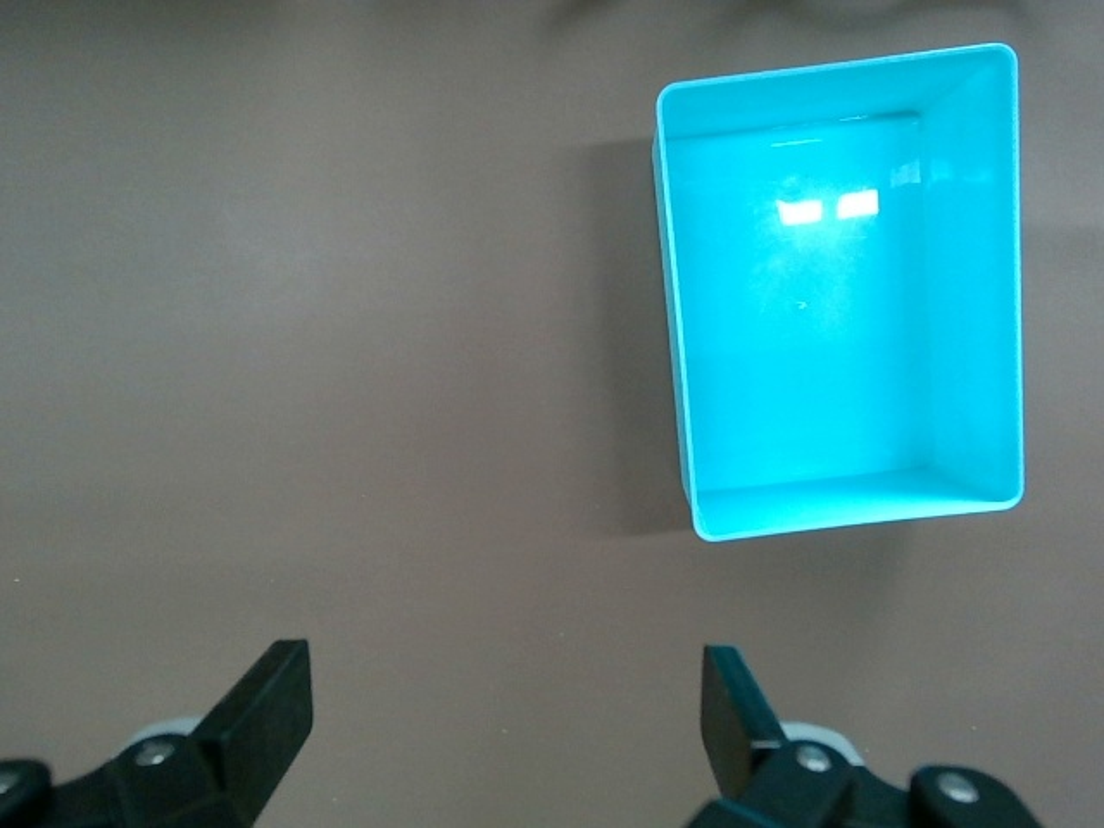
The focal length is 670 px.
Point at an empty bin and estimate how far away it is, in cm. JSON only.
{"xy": [840, 295], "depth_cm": 55.8}
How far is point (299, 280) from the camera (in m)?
0.565
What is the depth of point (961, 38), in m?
0.531
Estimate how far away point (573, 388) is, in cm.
57.5
